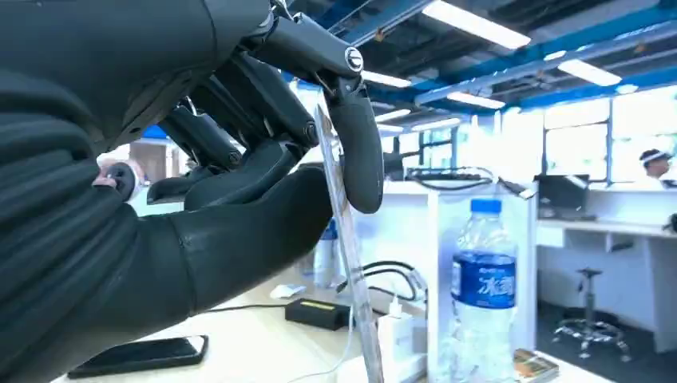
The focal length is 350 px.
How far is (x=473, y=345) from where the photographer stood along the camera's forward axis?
1.063 feet

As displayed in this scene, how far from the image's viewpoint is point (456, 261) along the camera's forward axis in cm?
33.9

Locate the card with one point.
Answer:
(345, 240)

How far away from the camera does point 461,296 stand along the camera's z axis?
32.7 centimetres

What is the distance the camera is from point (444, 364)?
13.75 inches

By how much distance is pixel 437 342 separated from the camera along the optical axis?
1.146ft

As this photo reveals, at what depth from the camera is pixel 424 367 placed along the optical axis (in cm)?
37.8

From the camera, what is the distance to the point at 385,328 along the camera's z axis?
373 mm
